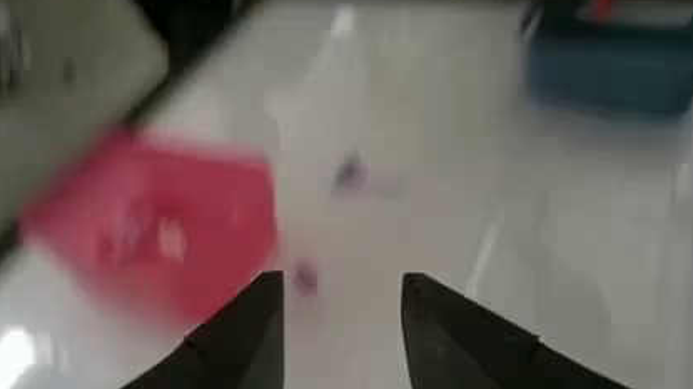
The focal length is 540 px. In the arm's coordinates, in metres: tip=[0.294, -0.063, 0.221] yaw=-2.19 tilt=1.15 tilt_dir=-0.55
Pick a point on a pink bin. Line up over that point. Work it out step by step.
Pink bin: at (154, 219)
Where the gripper would land: below the image
Gap right in the image ≈ -0.177 m
Gap up in the image ≈ 0.272 m
Image right, in the arm's axes = (cos(yaw), sin(yaw)) = (cos(-2.19), sin(-2.19)) = (-0.580, -0.814)
Image up, in the arm's axes = (-sin(yaw), cos(yaw)) = (0.814, -0.580)
Move = gap right × image right + gap up × image up = -0.177 × (-0.580, -0.814) + 0.272 × (0.814, -0.580) = (0.324, -0.014) m
New position = tip + move = (0.294, -0.063) + (0.324, -0.014) = (0.618, -0.077) m
Length of the move = √(0.324² + (-0.014)²) = 0.324 m
Lined up to begin with (within 0.02 m)? 0.324 ≥ 0.02, so no
